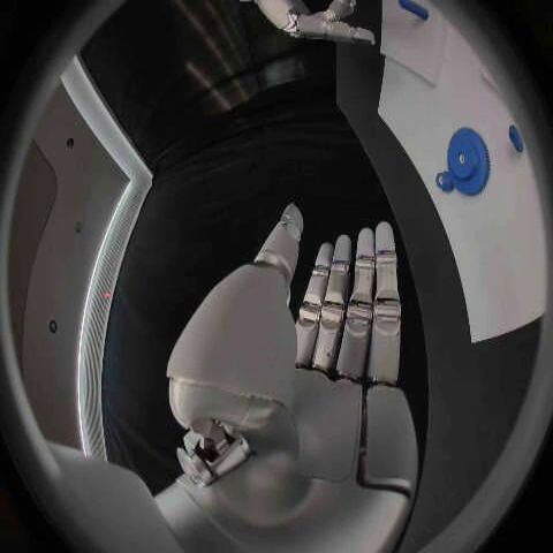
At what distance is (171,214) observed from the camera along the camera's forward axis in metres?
1.05

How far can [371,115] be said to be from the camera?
0.24 metres

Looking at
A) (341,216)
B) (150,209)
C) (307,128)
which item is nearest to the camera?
(341,216)

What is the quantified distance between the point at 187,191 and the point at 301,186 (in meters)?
0.90

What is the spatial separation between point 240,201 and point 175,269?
0.55 metres

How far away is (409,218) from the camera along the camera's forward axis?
213mm

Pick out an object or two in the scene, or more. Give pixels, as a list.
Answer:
- lit wall panel (110,265)

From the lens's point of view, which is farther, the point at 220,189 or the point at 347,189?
the point at 220,189

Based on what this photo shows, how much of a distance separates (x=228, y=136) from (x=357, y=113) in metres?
1.17

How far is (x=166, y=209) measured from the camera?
108.5 centimetres

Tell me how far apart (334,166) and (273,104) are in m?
0.60

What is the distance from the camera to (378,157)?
26.8 cm

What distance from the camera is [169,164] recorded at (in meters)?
1.23

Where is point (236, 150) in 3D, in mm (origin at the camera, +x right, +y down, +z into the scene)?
(-322, -777, 1030)

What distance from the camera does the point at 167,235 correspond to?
3.268ft

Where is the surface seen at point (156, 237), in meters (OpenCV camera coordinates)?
(-0.996, -0.257, 1.034)

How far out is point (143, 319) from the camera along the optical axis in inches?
34.11
